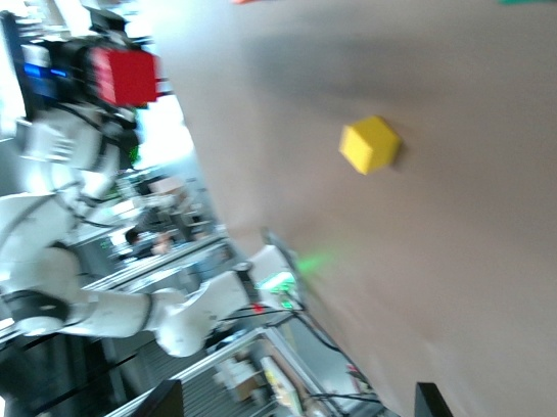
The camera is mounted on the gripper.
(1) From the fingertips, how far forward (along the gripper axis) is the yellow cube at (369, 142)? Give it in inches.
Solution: Approx. 13.8 in.
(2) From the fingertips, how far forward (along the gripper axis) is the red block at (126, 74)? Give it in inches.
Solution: Approx. 12.0 in.
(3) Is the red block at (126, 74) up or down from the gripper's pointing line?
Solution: Up.
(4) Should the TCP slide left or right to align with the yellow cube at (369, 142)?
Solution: Right.
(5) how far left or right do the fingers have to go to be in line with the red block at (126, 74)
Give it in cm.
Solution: Left 21.4 cm.
